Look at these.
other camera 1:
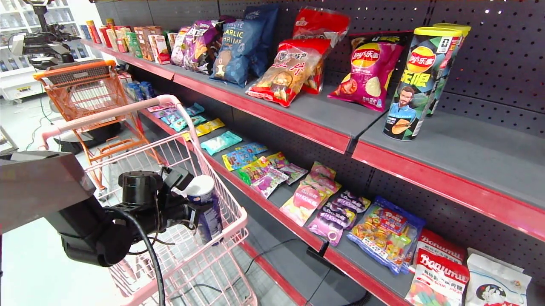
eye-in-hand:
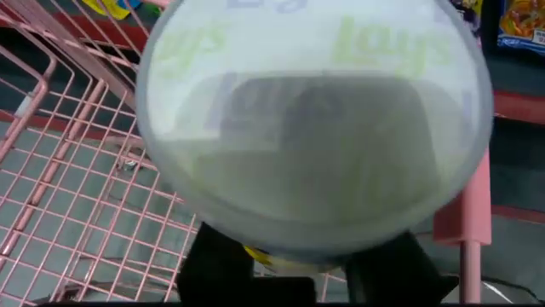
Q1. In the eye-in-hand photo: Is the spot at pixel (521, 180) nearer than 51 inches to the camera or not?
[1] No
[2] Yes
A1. [2]

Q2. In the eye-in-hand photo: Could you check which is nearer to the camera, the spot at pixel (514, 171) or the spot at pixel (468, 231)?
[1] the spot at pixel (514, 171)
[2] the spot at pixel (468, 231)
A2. [2]

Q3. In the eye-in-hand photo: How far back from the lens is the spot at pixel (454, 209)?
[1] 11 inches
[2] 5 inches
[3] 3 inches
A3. [2]

